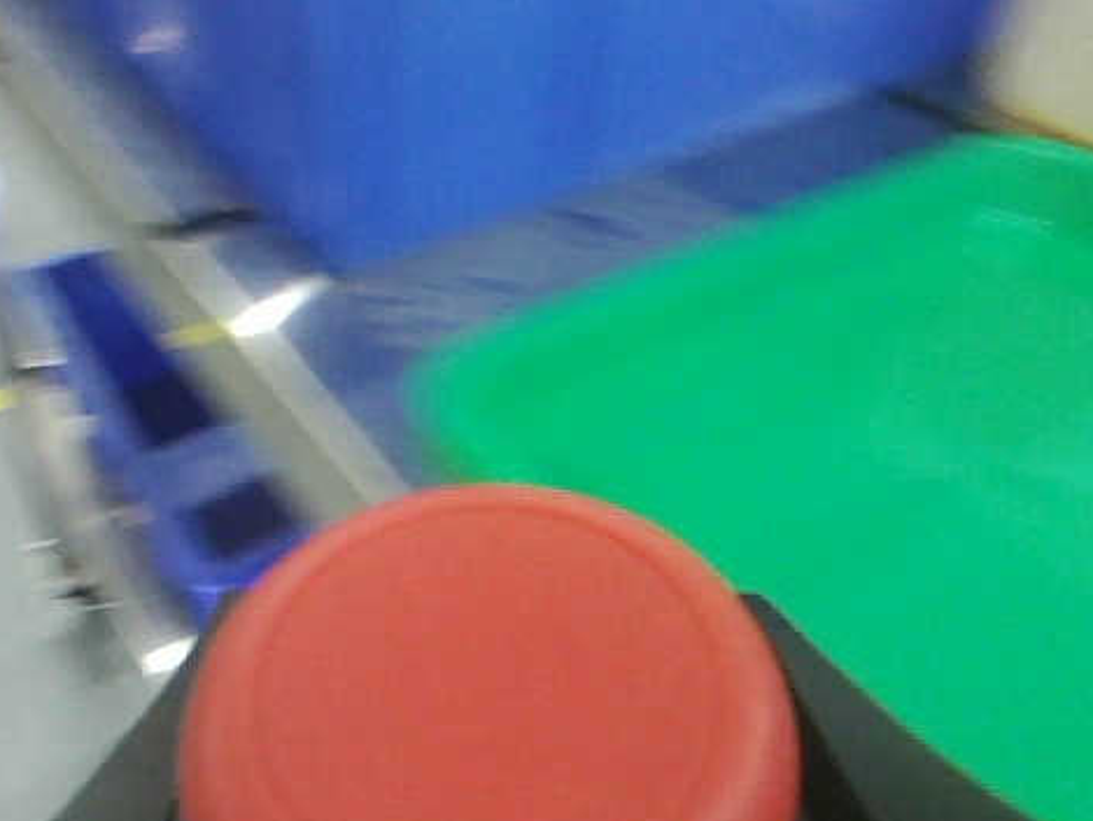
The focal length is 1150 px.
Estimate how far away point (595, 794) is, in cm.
7.5
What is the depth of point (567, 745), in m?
0.08
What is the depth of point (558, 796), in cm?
7.5
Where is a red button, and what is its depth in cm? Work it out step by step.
Location: (488, 735)
Edge pixels: (185, 726), (793, 726)
Span in pixels = 793 - 185 = 608 px
True span ~ 4.3 cm
Depth = focal length * true span / span in pixels = 1150 * 4.3 / 608 = 8.1 cm
